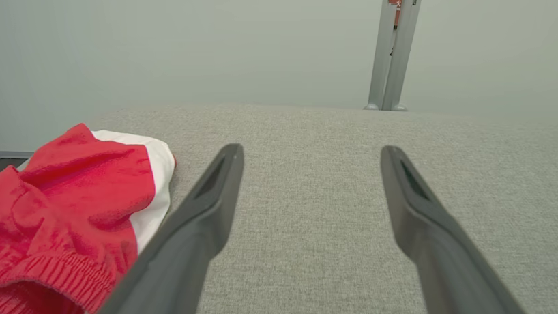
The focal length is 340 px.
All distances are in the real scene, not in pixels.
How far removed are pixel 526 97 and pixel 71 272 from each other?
0.918 metres

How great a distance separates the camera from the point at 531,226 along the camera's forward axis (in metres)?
0.258

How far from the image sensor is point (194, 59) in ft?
2.425

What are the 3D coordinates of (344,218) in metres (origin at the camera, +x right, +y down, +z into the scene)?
(0.053, 0.049, 0.270)

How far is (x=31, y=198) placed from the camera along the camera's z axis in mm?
222

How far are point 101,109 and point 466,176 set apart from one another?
2.632 feet

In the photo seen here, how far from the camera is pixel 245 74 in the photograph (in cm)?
75.2

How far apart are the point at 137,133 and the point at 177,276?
36.6 centimetres

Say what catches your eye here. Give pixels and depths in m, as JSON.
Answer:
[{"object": "elastic waistband", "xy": [54, 270], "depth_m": 0.169}]

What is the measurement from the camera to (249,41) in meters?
0.710

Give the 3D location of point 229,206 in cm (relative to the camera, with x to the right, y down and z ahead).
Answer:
(-1.3, 1.3, 9.0)

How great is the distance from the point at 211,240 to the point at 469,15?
2.528 ft

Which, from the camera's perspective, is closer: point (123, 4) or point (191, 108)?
point (191, 108)

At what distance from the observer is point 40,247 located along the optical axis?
18.1 cm

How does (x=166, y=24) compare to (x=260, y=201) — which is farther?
(x=166, y=24)

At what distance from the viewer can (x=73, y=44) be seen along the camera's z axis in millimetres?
735

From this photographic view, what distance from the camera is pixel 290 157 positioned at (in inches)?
13.51

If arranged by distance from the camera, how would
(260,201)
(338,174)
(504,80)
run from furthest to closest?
(504,80) > (338,174) > (260,201)
